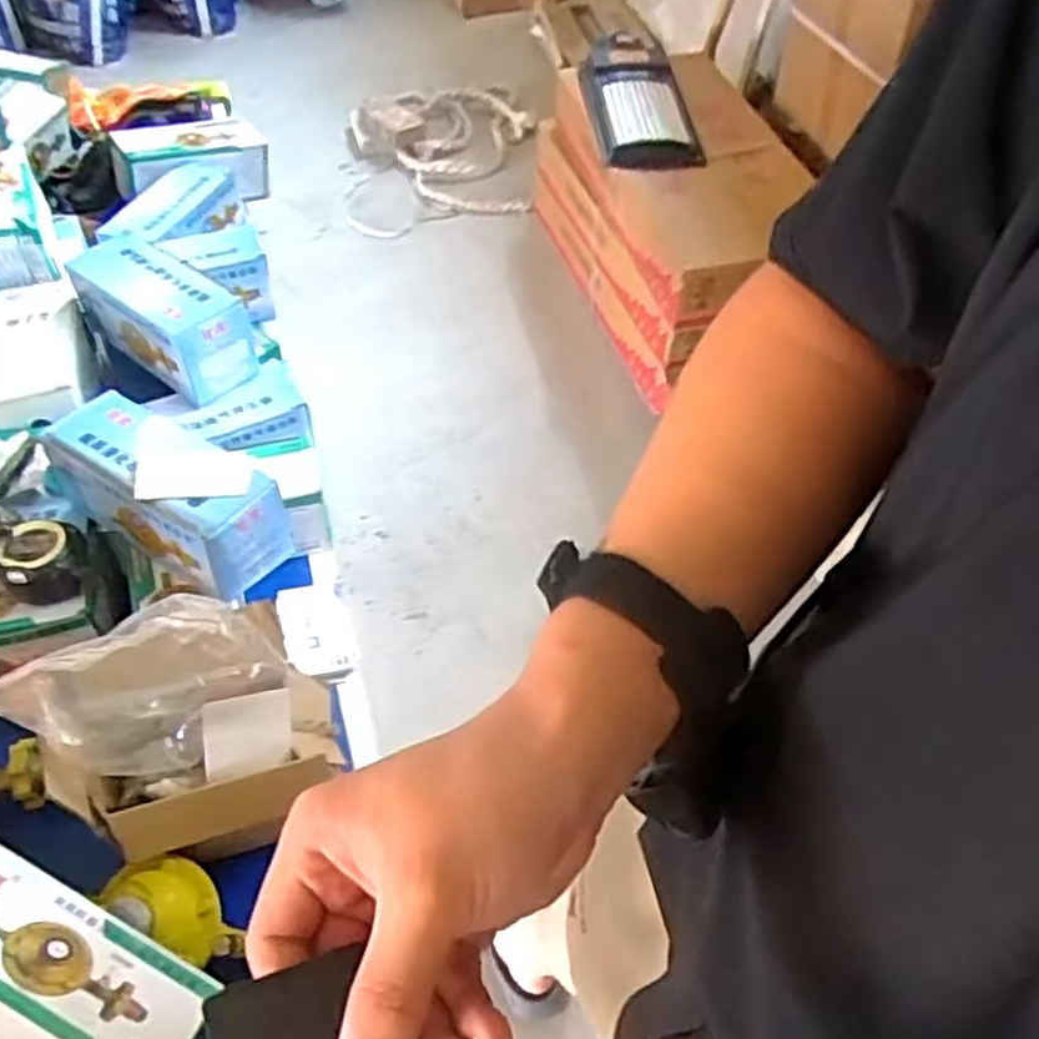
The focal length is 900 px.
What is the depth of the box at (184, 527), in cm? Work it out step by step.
Endpoints: (56, 424), (280, 567)
True size ~ 20.3 cm
Size in pixels = sqrt((280 - 56)**2 + (567 - 424)**2) = 266 px
Depth = focal length * true size / size in pixels = 900 * 20.3 / 266 = 68.7 cm
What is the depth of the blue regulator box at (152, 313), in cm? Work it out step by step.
Endpoints: (85, 253), (250, 379)
True size ~ 19.3 cm
Size in pixels = sqrt((250 - 85)**2 + (379 - 253)**2) = 208 px
Depth = focal length * true size / size in pixels = 900 * 19.3 / 208 = 83.5 cm
